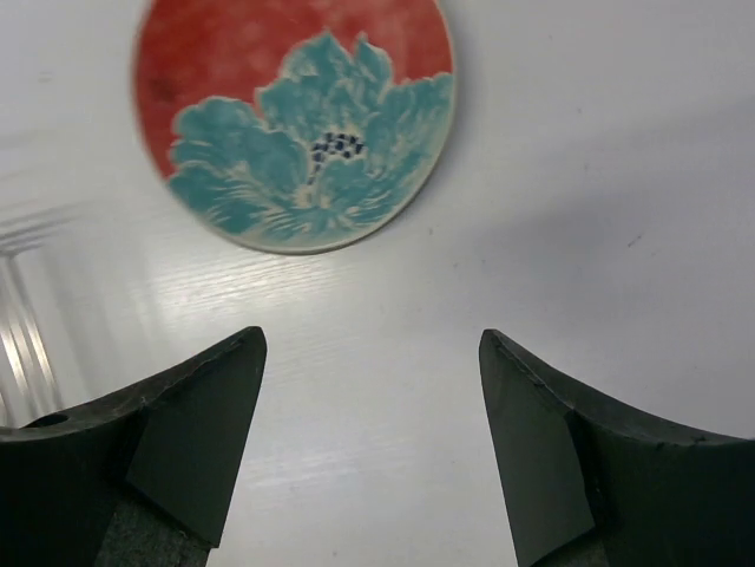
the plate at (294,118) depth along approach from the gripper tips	20 cm
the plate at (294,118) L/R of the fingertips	Left
